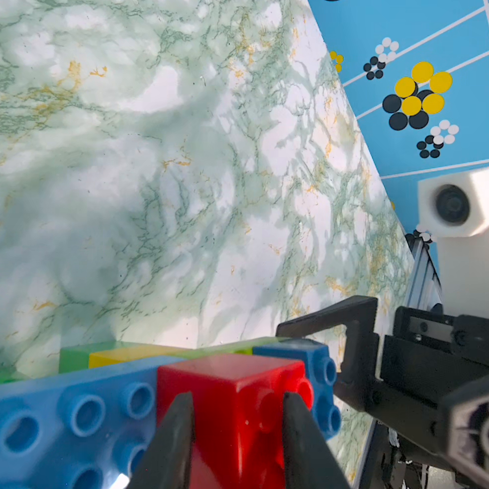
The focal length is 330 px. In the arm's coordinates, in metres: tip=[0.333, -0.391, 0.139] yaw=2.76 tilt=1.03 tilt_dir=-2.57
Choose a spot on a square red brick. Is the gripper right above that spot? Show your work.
Square red brick: at (233, 409)
Going straight down, the gripper lands at: (229, 412)
Gap right in the image ≈ -0.007 m
Gap up in the image ≈ 0.003 m
Image right, in the arm's axes = (cos(yaw), sin(yaw)) = (cos(2.76), sin(2.76)) = (-0.928, 0.372)
Image up, in the arm's axes = (-sin(yaw), cos(yaw)) = (-0.372, -0.928)
Move = gap right · image right + gap up · image up = -0.007 · (-0.928, 0.372) + 0.003 · (-0.372, -0.928) = (0.005, -0.005) m
New position = tip + move = (0.333, -0.391) + (0.005, -0.005) = (0.338, -0.396) m
Length of the move = √(0.005² + (-0.005)²) = 0.007 m
Lined up (within 0.02 m)? 0.007 < 0.02, so yes
